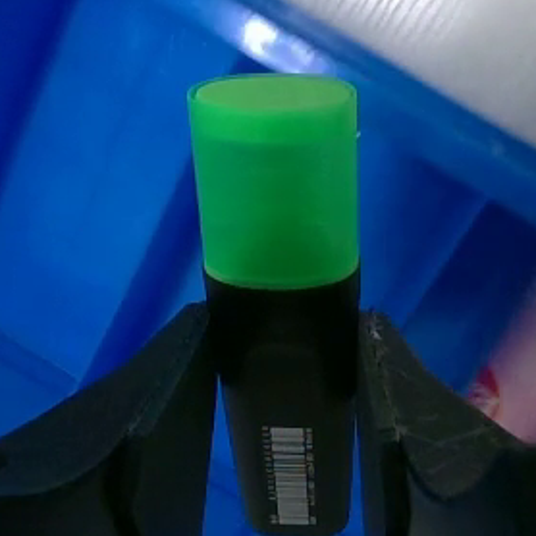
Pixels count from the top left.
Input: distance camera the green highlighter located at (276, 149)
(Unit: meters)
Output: 0.114 m
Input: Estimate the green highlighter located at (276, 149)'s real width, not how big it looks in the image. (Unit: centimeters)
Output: 2.6 cm
